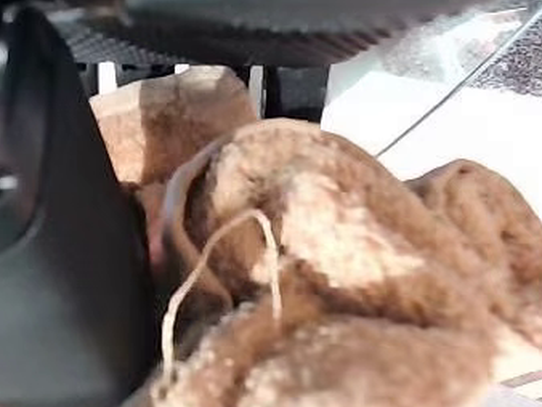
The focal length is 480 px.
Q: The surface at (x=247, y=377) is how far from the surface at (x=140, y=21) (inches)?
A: 2.3
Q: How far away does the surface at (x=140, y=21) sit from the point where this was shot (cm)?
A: 6.3
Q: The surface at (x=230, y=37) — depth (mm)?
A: 71
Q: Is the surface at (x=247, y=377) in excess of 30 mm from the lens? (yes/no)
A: yes
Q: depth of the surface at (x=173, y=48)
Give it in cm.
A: 7.4
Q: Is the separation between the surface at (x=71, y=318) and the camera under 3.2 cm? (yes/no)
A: no
